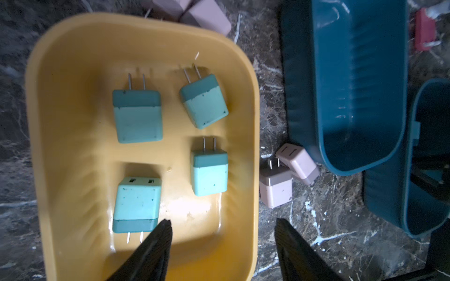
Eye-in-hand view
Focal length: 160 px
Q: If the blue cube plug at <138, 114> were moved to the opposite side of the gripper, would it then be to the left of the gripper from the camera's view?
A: No
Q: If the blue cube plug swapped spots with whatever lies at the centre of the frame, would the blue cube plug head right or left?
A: Right
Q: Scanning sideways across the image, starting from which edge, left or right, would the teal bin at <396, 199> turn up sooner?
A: Right
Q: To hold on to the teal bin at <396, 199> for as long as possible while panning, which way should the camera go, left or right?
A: Right
